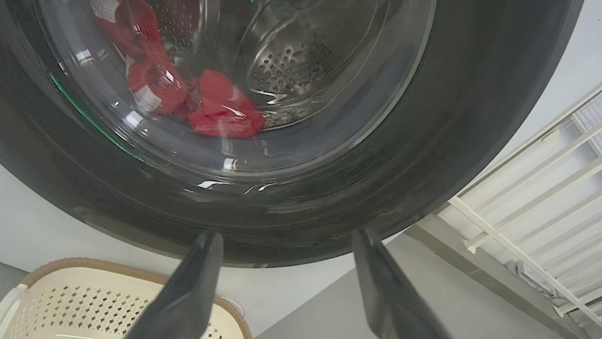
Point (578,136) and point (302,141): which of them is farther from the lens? point (578,136)
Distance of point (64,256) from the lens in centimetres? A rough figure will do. 41
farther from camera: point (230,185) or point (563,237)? point (563,237)
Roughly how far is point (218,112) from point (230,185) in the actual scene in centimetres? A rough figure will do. 9
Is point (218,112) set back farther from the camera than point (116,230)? yes
